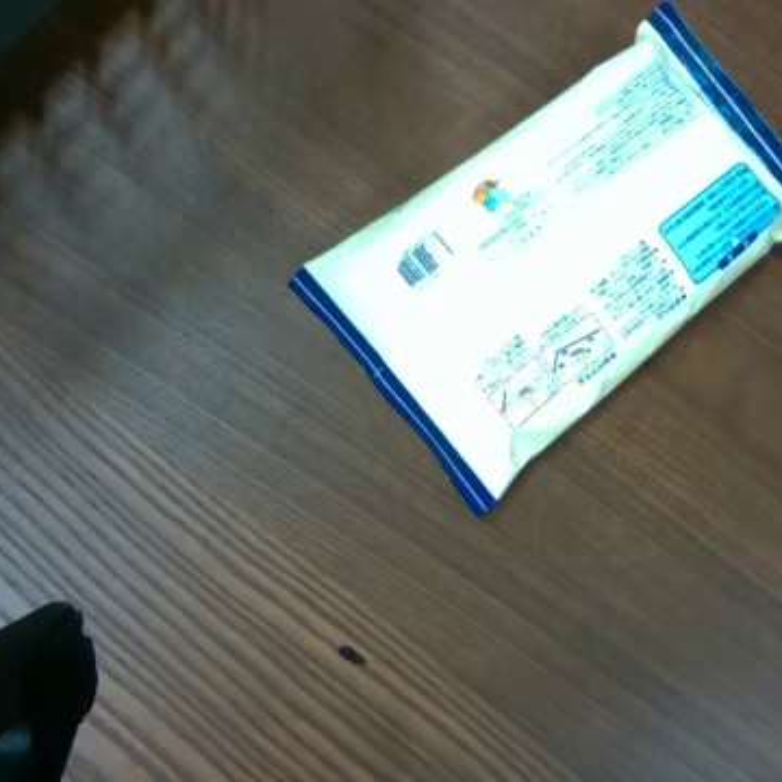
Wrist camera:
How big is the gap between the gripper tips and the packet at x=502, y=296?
Approximately 24.3 centimeters.
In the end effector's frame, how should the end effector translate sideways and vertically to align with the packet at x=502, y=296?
2.8 centimeters right and 3.0 centimeters down.
